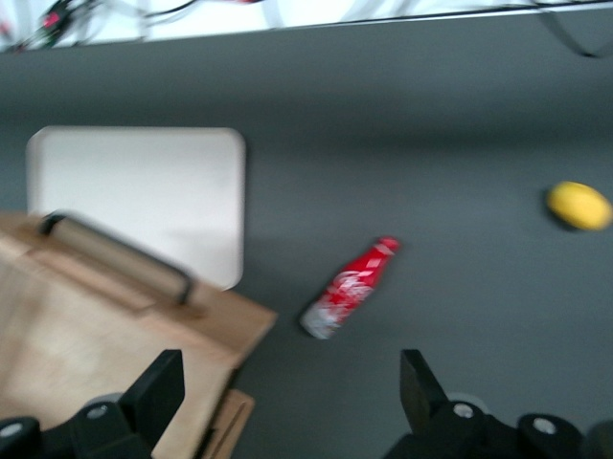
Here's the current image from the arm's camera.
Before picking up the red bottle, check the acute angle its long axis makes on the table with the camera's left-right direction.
50 deg
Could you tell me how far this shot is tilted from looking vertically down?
7 deg
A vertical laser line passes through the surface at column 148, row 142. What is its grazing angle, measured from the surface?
90 deg
